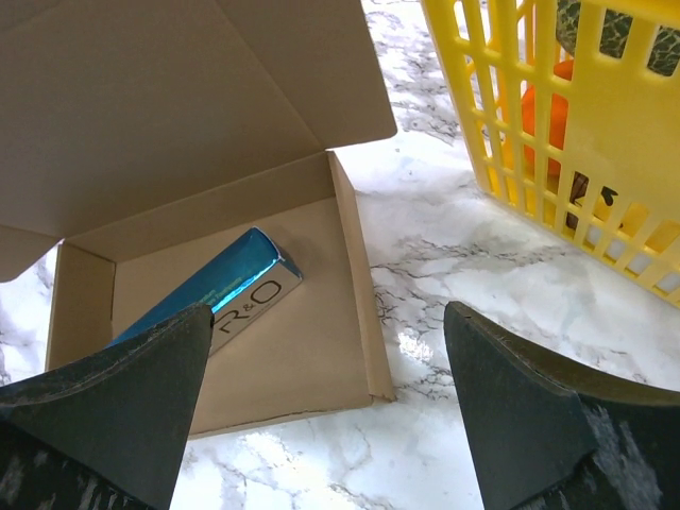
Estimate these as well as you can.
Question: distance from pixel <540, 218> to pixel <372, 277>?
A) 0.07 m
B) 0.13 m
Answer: B) 0.13 m

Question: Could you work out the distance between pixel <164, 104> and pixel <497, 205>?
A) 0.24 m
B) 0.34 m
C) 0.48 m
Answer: A) 0.24 m

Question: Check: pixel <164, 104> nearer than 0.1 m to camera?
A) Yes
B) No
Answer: B) No

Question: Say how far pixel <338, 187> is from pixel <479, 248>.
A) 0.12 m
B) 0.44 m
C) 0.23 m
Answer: A) 0.12 m

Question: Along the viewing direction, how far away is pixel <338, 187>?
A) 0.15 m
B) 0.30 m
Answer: B) 0.30 m

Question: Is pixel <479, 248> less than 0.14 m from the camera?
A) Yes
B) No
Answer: B) No

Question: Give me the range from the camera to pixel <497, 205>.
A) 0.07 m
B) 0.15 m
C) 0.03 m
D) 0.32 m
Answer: D) 0.32 m

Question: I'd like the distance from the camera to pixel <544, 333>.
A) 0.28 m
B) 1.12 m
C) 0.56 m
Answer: A) 0.28 m

